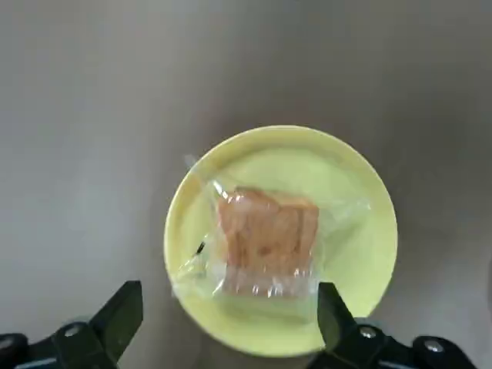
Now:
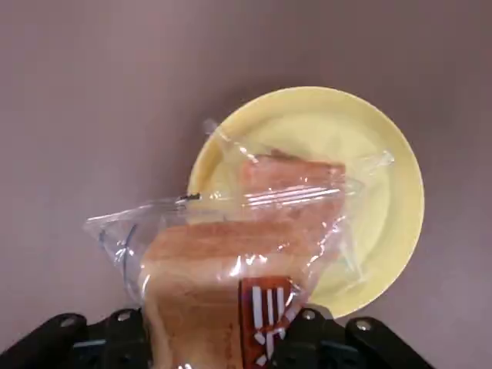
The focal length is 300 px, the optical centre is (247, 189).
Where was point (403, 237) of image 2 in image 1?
[374, 282]
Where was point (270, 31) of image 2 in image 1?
[257, 69]
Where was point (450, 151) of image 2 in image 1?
[428, 198]
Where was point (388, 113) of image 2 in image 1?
[368, 157]
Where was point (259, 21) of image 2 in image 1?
[247, 58]
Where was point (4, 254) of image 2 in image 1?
out of view
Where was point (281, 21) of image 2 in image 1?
[268, 59]
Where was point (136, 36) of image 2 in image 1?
[124, 64]
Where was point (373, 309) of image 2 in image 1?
hidden
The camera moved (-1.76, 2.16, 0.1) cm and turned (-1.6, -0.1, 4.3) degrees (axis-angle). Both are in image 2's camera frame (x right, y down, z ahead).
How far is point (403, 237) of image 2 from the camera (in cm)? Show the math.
Same point in image 1: (374, 282)
Lens distortion: small
With the camera's turn undone = (374, 282) rotated by (1.6, 0.1, -4.3) degrees = (380, 263)
Disparity in y = 263 - 237 = 26 px
Pixels from centre = 263 - 189 = 74 px
Depth = (focal length · move down - pixels from centre · move ahead) / disparity = (300 · 2.16 - 74 · 0.1) / 26 = (648 - 7.4) / 26 = 640.6 / 26 = 24.6 cm
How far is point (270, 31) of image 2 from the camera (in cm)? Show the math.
Same point in image 1: (257, 69)
Lens distortion: small
With the camera's turn undone = (257, 69) rotated by (1.6, 0.1, -4.3) degrees = (248, 59)
Disparity in y = 59 - 31 = 28 px
Pixels from centre = 59 - 189 = -130 px
Depth = (focal length · move down - pixels from centre · move ahead) / disparity = (300 · 2.16 - (-130) · 0.1) / 28 = (648 - (-13)) / 28 = 661 / 28 = 23.6 cm
